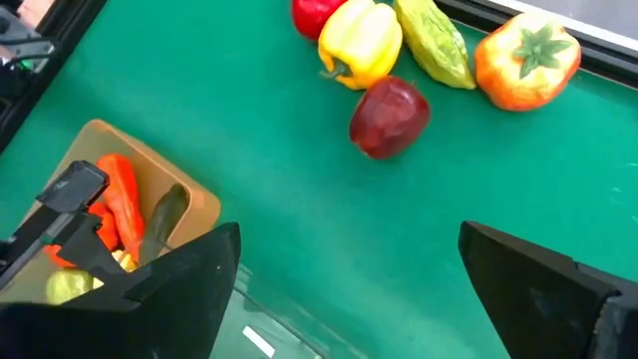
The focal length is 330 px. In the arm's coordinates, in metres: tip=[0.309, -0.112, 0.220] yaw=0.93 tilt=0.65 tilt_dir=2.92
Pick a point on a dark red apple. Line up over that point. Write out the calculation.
Dark red apple: at (388, 118)
Where the gripper would land: (405, 250)
Error right in the image ≈ -0.005 m
Error up in the image ≈ 0.114 m
Image right, in the arm's axes = (cos(yaw), sin(yaw)) = (cos(0.93), sin(0.93)) = (0.598, 0.802)
Image up, in the arm's axes = (-sin(yaw), cos(yaw)) = (-0.802, 0.598)
Move = error right * image right + error up * image up = -0.005 * (0.598, 0.802) + 0.114 * (-0.802, 0.598) = (-0.094, 0.064) m
New position = tip + move = (0.309, -0.112) + (-0.094, 0.064) = (0.215, -0.048) m
Length of the move = sqrt((-0.094)^2 + 0.064^2) = 0.114 m
Already lined up (within 0.02 m)? 0.114 >= 0.02, so no
